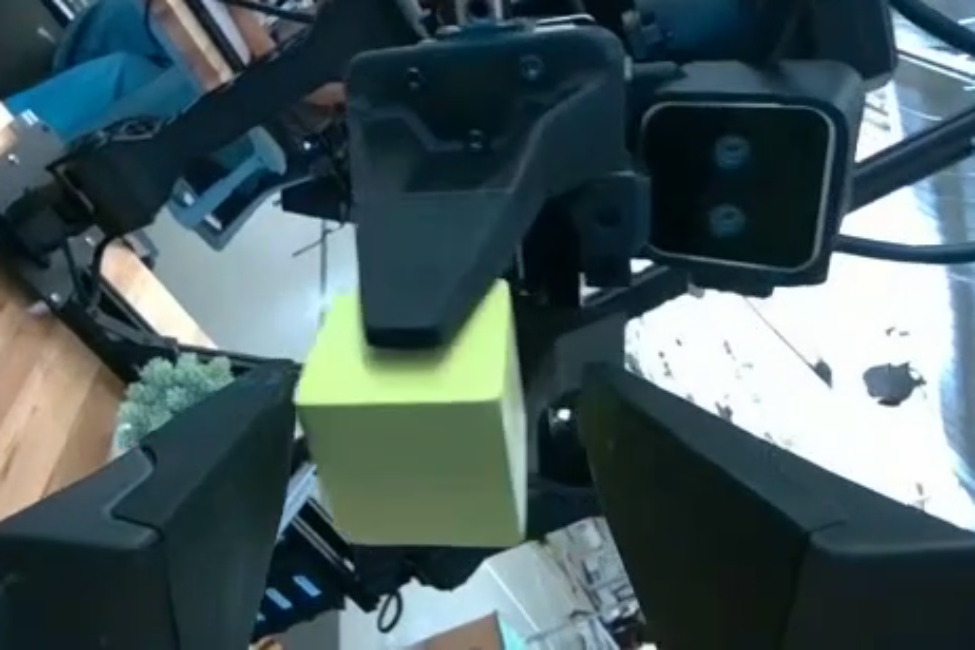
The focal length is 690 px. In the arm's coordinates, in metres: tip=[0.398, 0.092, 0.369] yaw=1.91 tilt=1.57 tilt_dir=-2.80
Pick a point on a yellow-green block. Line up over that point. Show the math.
Yellow-green block: pixel (410, 414)
Where the gripper would land: (451, 395)
Offset right in the picture ≈ -0.008 m
Offset up in the picture ≈ -0.014 m
Picture right, in the arm's axes = (cos(yaw), sin(yaw)) = (cos(1.91), sin(1.91)) = (-0.333, 0.943)
Picture up, in the arm's axes = (-sin(yaw), cos(yaw)) = (-0.943, -0.333)
Move = offset right × picture right + offset up × picture up = -0.008 × (-0.333, 0.943) + (-0.014) × (-0.943, -0.333) = (0.016, -0.003) m
New position = tip + move = (0.398, 0.092) + (0.016, -0.003) = (0.414, 0.089) m
Length of the move = √(0.016² + (-0.003)²) = 0.016 m
Lined up to begin with (within 0.02 m)? 0.016 < 0.02, so yes
